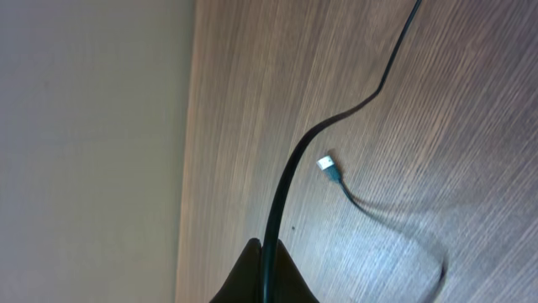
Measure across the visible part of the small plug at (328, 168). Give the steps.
Real size ≈ 3.1 cm
Edges: (322, 158), (337, 181)
Size in the image = sqrt((337 - 322)^2 + (181 - 158)^2) = 27 px
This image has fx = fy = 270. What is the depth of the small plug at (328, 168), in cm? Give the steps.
Distance from the camera = focal length * real size / size in the image = 270 * 3.1 / 27 = 31.0 cm
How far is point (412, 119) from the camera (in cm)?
25.5
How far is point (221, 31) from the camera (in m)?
0.40
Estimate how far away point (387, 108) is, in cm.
26.8
